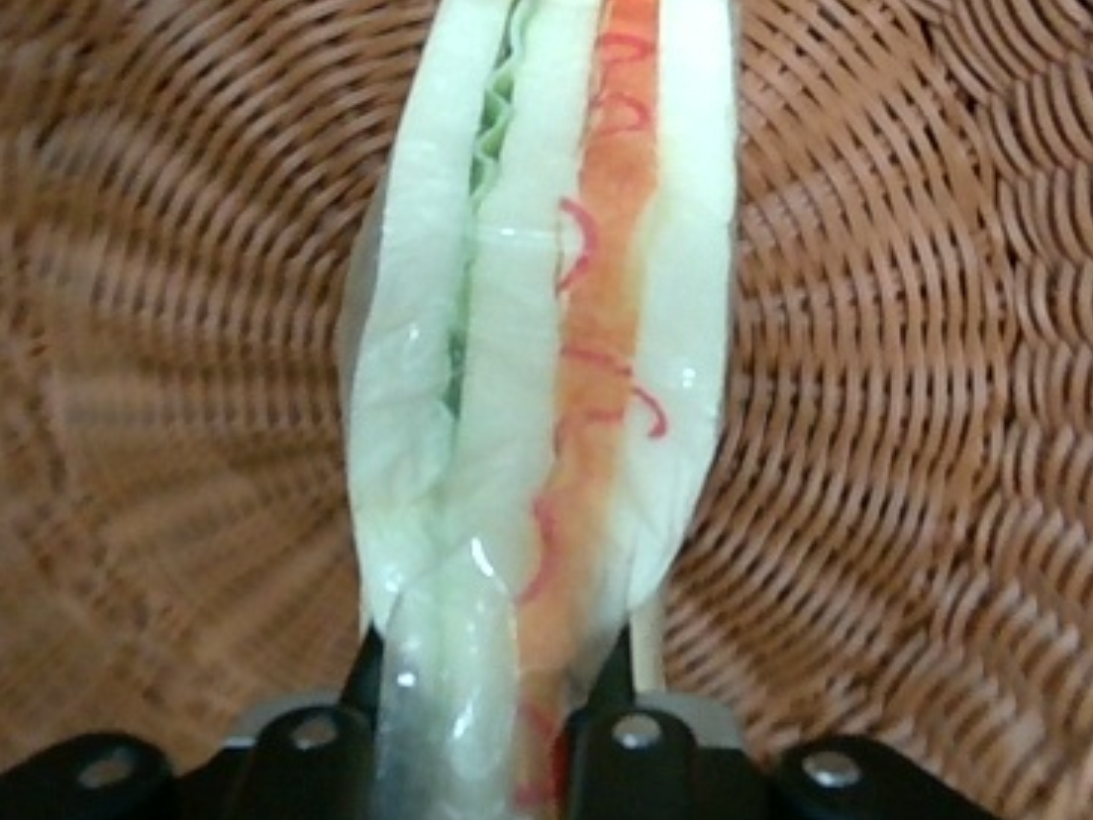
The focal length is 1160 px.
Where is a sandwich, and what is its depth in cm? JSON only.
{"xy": [545, 352], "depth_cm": 14.8}
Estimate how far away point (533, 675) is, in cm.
13.4
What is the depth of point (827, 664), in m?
0.259
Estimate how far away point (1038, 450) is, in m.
0.242
